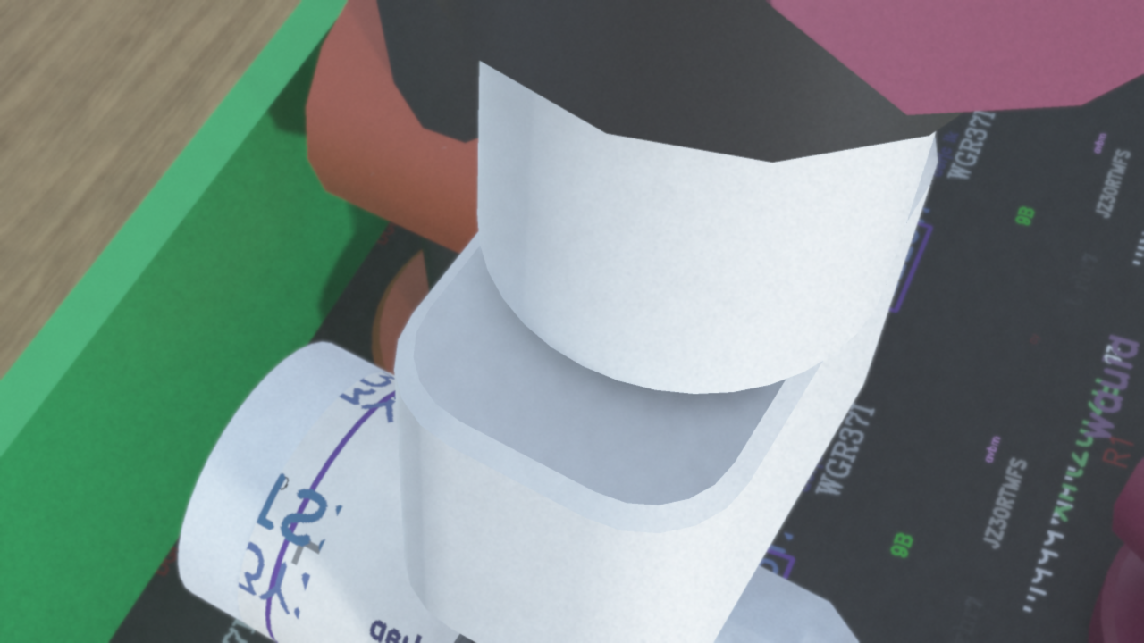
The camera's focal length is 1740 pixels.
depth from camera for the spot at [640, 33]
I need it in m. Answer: Around 0.165 meters.
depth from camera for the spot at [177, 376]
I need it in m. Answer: Around 0.708 meters.
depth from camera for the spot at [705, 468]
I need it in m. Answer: Around 0.222 meters.
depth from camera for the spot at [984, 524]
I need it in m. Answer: Around 0.739 meters.
